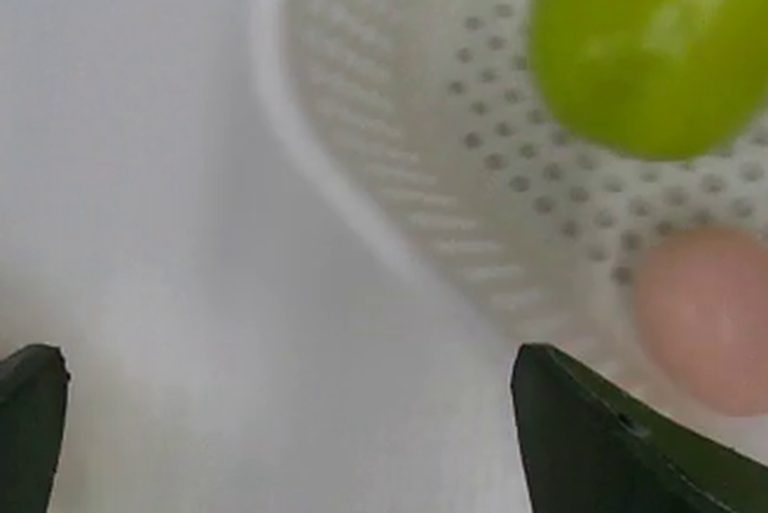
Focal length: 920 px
> How far apart are the fingertips and the green pear? No need to be exact.
about 0.17 metres
